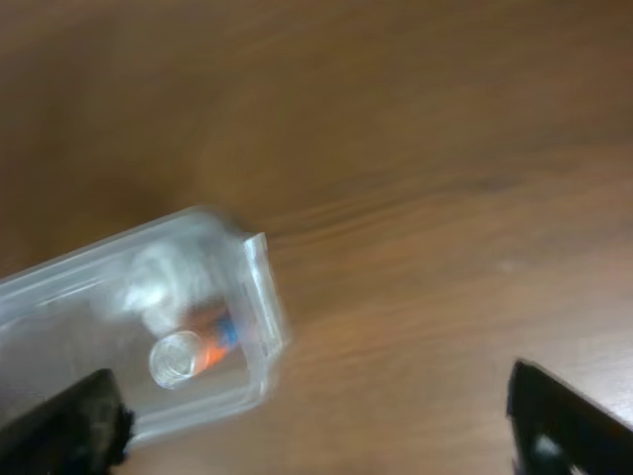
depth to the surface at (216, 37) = 38 centimeters.
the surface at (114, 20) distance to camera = 40 centimeters.
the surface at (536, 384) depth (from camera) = 8 centimeters.
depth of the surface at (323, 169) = 36 centimeters.
